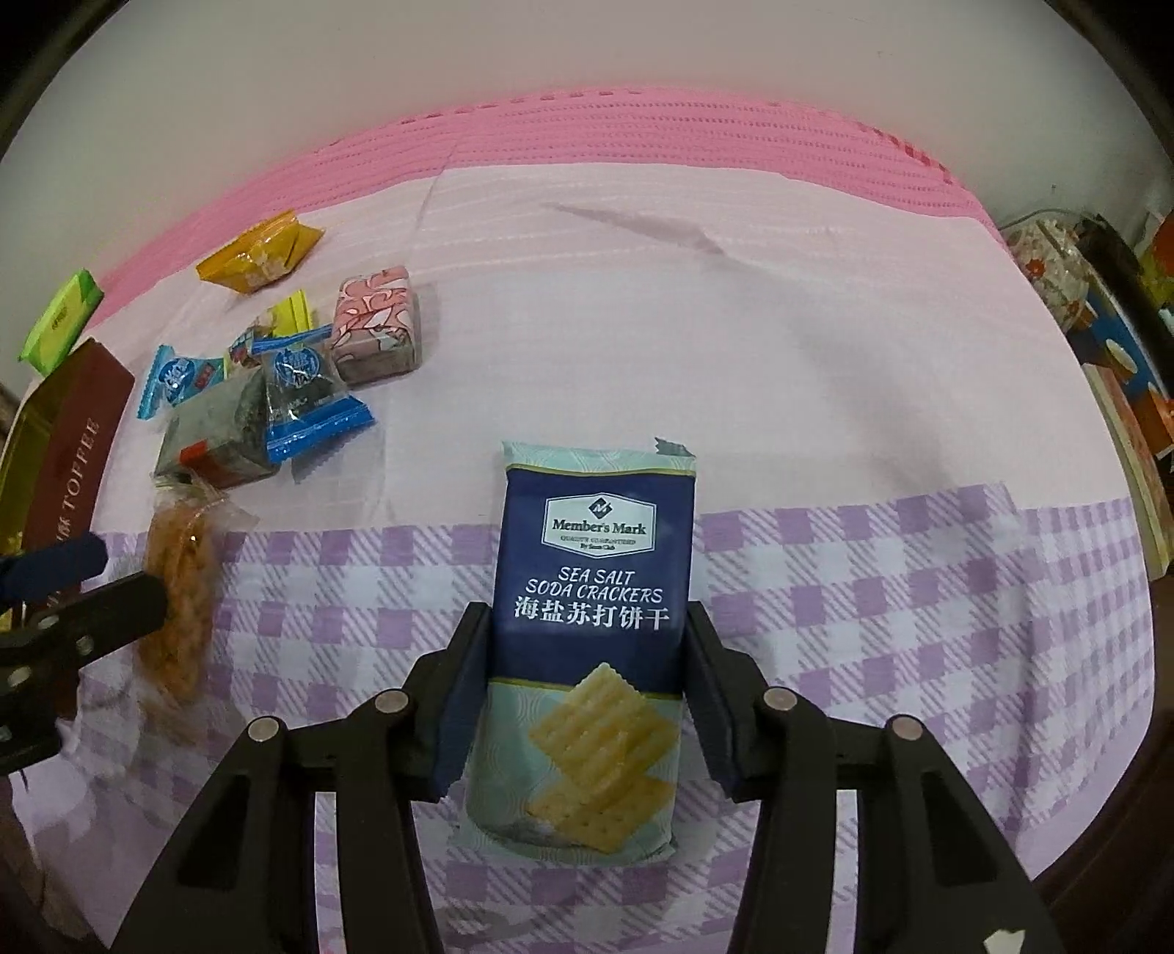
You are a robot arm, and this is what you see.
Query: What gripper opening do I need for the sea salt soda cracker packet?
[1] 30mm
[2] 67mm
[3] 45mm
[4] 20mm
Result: 3
